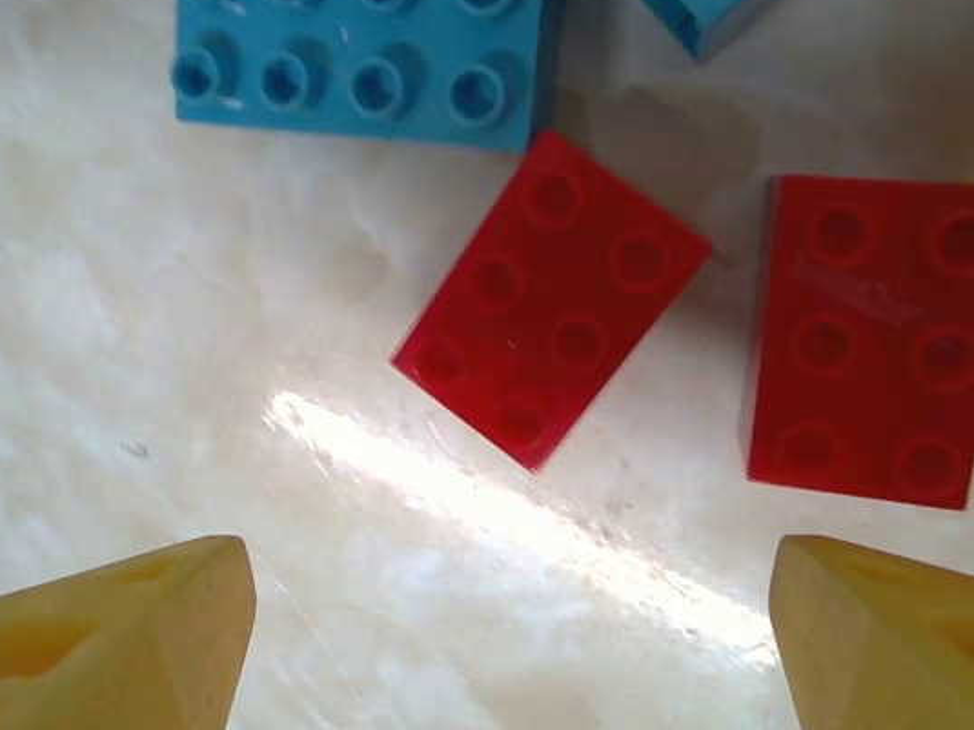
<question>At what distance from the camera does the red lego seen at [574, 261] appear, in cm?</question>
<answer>Around 11.3 centimetres.</answer>
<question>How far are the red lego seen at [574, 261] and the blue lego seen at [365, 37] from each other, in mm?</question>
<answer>Around 49 millimetres.</answer>
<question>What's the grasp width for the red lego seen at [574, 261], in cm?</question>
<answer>Around 3.1 centimetres.</answer>
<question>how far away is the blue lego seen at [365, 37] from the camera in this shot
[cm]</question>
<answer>Around 11.3 centimetres.</answer>
